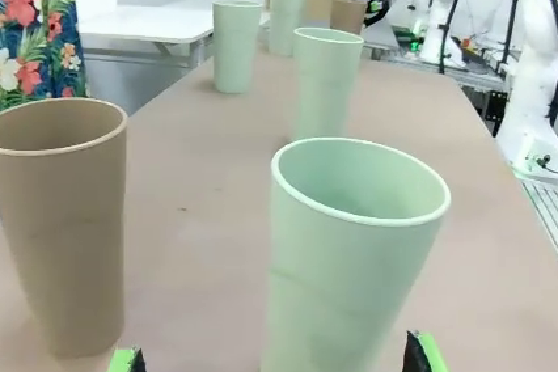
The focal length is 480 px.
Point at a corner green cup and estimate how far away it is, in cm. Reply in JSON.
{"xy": [235, 16], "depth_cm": 75.4}
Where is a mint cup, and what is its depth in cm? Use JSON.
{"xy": [334, 229], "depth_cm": 19.6}
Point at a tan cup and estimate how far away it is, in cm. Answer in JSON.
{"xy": [55, 153], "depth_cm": 22.5}
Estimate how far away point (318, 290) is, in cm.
21.7
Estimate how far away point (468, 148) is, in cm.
70.6
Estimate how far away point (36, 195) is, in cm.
23.7
